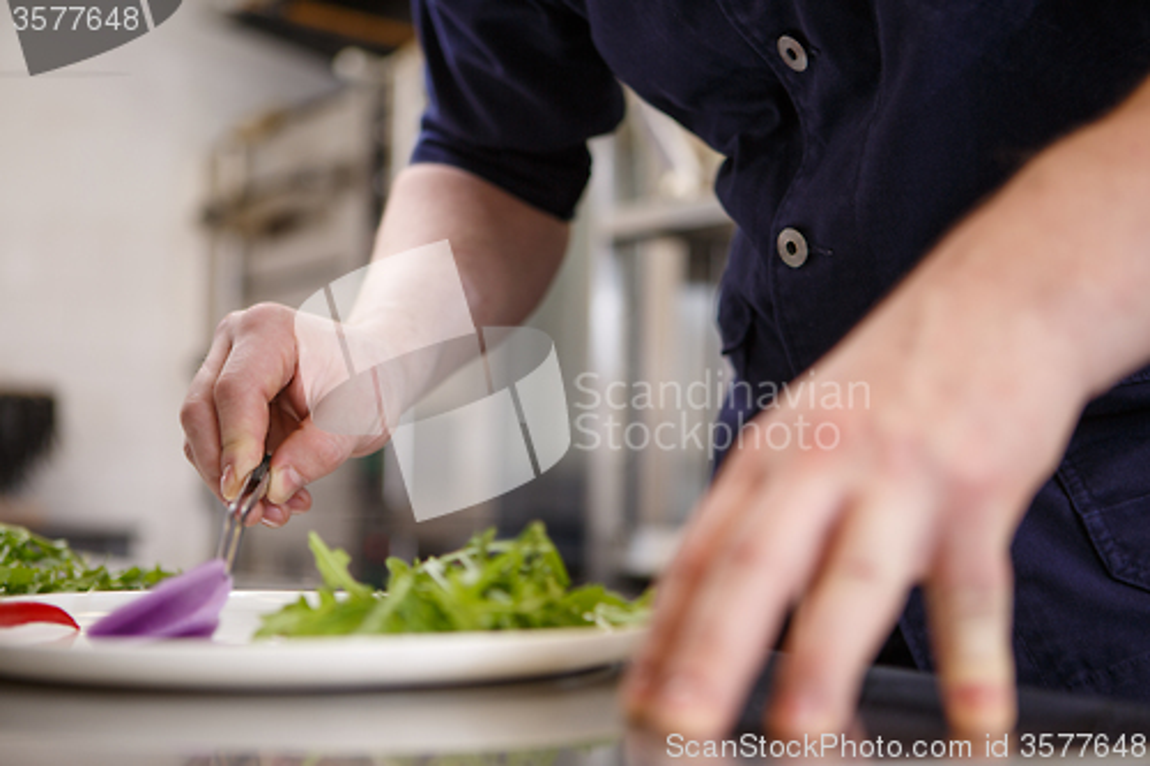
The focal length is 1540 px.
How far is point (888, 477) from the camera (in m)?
0.43
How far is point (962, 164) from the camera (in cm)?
71.0
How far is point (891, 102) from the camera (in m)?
0.71
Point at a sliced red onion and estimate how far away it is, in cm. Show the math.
Location: (173, 606)
Edge pixels: (93, 636), (231, 585)
Apparent size = sqrt((231 - 93)^2 + (636 - 585)^2) = 147 px
True size: about 5.3 cm
Depth = focal length * true size / apparent size = 1540 * 5.3 / 147 = 55.5 cm
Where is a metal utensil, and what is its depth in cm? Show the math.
Location: (242, 511)
Edge pixels: (224, 564), (267, 456)
Apparent size = sqrt((267 - 224)^2 + (564 - 456)^2) = 116 px
True size: about 5.6 cm
Depth = focal length * true size / apparent size = 1540 * 5.6 / 116 = 74.3 cm
